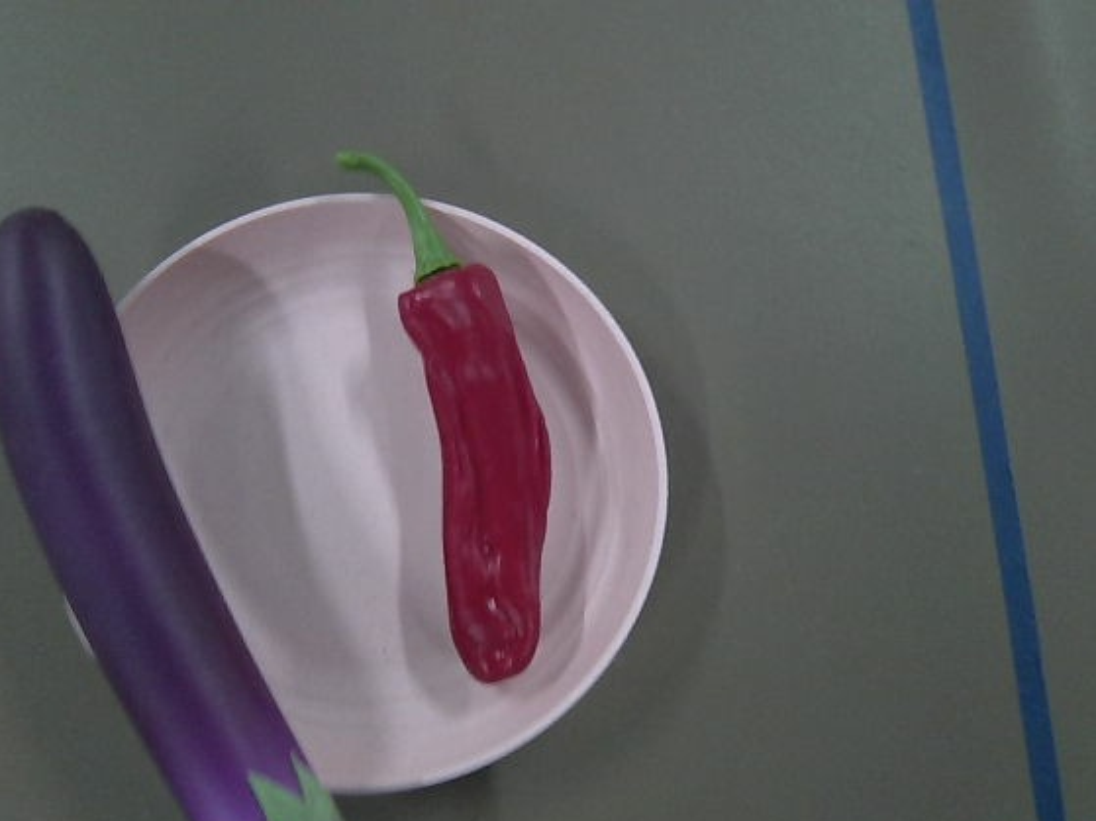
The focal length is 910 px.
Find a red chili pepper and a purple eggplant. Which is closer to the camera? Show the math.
Red chili pepper: pixel (453, 314), depth: about 28.9 cm
Purple eggplant: pixel (122, 553), depth: about 25.0 cm
Depths: 25.0 < 28.9
Closer: purple eggplant
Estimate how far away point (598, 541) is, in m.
0.30
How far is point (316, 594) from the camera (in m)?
0.31
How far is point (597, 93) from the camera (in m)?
0.34
